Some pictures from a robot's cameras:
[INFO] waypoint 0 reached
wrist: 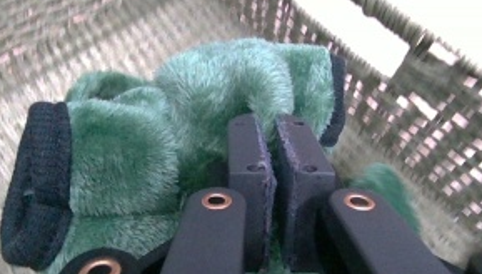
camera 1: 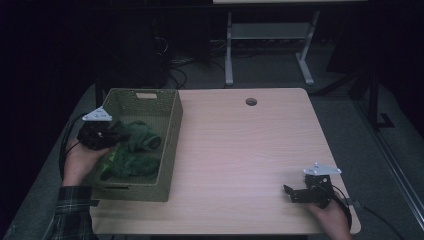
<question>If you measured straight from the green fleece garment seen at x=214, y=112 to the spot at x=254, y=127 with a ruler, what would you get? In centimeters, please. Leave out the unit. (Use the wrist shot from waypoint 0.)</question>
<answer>2.6</answer>
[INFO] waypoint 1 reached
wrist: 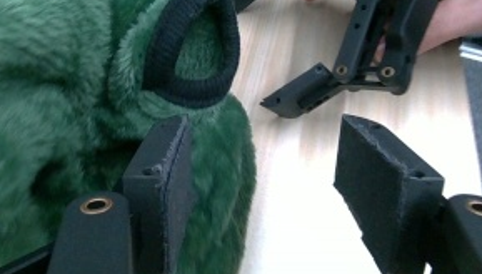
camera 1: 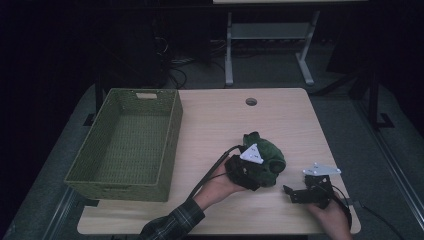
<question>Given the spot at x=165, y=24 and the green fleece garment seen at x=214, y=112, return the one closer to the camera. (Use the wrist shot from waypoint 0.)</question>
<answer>green fleece garment seen at x=214, y=112</answer>
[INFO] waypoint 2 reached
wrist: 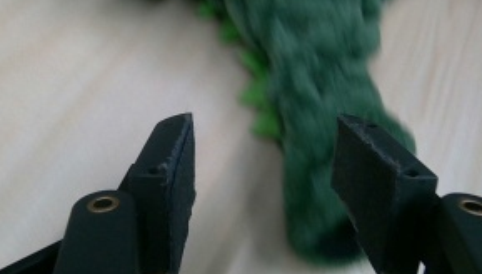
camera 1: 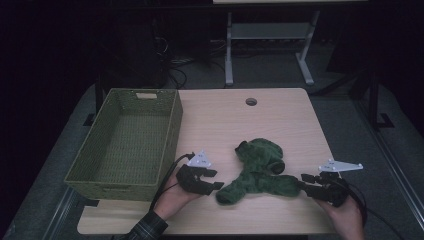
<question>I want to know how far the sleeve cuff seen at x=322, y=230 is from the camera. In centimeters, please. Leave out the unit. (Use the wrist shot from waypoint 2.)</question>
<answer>12.5</answer>
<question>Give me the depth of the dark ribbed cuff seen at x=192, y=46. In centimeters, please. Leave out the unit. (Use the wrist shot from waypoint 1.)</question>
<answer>13.3</answer>
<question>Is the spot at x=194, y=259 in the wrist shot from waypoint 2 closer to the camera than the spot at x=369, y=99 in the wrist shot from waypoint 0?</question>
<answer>Yes.</answer>
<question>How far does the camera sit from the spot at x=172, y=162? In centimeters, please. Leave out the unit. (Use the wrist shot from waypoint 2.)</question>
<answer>7.8</answer>
